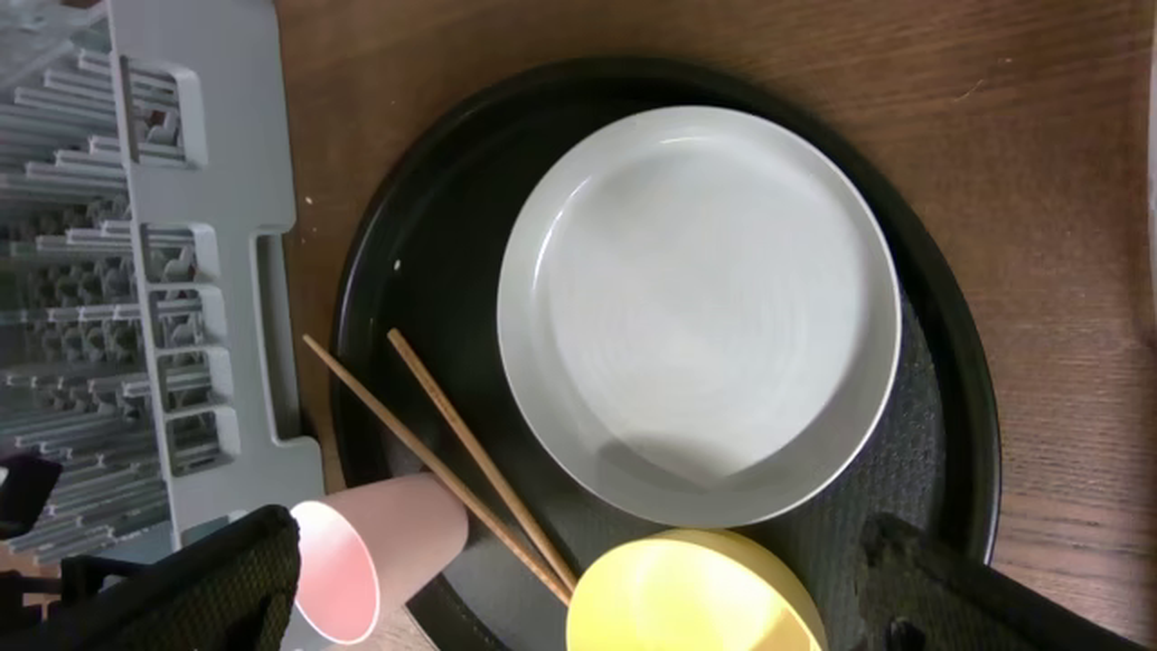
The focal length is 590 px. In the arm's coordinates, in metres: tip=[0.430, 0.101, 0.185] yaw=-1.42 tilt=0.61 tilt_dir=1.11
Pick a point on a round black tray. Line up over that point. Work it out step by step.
Round black tray: at (420, 283)
Going straight down, the gripper lands at: (787, 370)
Offset right in the picture ≈ -0.218 m
Offset up in the picture ≈ 0.035 m
Picture right, in the arm's axes = (cos(yaw), sin(yaw)) = (cos(-1.42), sin(-1.42)) = (0.150, -0.989)
Picture up, in the arm's axes = (-sin(yaw), cos(yaw)) = (0.989, 0.150)
Move = offset right * picture right + offset up * picture up = -0.218 * (0.150, -0.989) + 0.035 * (0.989, 0.150) = (0.002, 0.221) m
New position = tip + move = (0.430, 0.101) + (0.002, 0.221) = (0.432, 0.322) m
Distance to move = sqrt(0.002^2 + 0.221^2) = 0.221 m
Lined up before moving (within 0.02 m)? 0.221 >= 0.02, so no
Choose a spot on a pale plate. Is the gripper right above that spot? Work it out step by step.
Pale plate: at (700, 288)
Going straight down, the gripper lands at: (787, 370)
Offset right in the picture ≈ -0.039 m
Offset up in the picture ≈ 0.035 m
Picture right, in the arm's axes = (cos(yaw), sin(yaw)) = (cos(-1.42), sin(-1.42)) = (0.150, -0.989)
Picture up, in the arm's axes = (-sin(yaw), cos(yaw)) = (0.989, 0.150)
Move = offset right * picture right + offset up * picture up = -0.039 * (0.150, -0.989) + 0.035 * (0.989, 0.150) = (0.029, 0.044) m
New position = tip + move = (0.430, 0.101) + (0.029, 0.044) = (0.459, 0.145) m
Distance to move = sqrt(0.029^2 + 0.044^2) = 0.053 m
Lined up (within 0.02 m)? 0.053 >= 0.02, so no
